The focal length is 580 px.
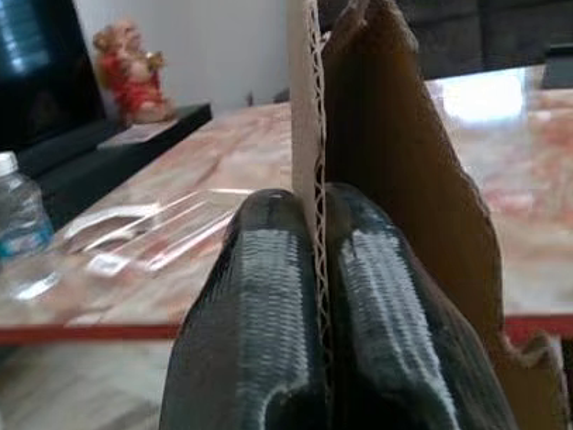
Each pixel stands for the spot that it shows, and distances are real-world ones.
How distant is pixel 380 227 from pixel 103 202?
29.15 inches

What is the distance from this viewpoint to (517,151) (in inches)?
25.45

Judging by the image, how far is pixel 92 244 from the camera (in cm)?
59.6

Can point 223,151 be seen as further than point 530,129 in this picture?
Yes

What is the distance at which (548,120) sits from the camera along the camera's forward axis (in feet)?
2.41

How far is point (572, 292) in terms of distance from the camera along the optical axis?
0.38 m

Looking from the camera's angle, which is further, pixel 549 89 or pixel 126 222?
pixel 549 89

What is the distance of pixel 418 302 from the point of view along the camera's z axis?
6.4 centimetres

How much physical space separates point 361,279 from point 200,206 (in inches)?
23.87

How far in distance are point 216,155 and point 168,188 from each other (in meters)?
0.13

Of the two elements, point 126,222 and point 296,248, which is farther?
point 126,222

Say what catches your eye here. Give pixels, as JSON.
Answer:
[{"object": "small water bottle", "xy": [13, 227]}]

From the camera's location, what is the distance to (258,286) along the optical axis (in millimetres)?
64

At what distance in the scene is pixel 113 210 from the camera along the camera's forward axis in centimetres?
69.1

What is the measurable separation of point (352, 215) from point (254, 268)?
0.059ft

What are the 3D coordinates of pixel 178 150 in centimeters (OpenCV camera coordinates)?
(-18.5, -11.2, 96.3)

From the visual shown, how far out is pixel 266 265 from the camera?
0.07 metres

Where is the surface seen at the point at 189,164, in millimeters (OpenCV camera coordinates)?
(-148, -78, 862)
